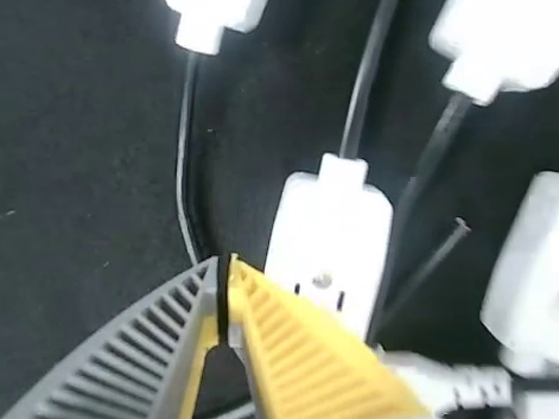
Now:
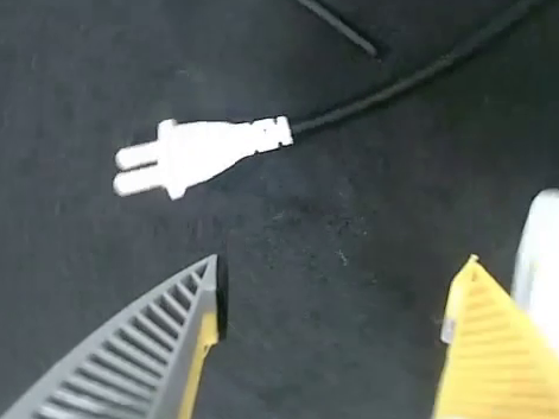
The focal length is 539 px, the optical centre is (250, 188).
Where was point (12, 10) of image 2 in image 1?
out of view
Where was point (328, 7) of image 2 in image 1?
hidden
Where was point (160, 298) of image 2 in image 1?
on the gripper
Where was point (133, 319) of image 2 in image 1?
on the gripper
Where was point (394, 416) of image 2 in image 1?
out of view
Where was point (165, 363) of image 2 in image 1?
on the gripper
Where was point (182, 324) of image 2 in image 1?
on the gripper
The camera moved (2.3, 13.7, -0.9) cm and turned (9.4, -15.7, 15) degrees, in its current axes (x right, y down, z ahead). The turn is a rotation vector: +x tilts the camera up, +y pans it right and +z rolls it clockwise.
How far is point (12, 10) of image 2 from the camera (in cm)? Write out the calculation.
Match in image 1: out of view, so can't triangulate
Estimated depth ≈ 18.2 cm
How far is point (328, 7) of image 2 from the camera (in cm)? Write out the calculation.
Match in image 1: hidden, so can't triangulate
Estimated depth ≈ 15.8 cm
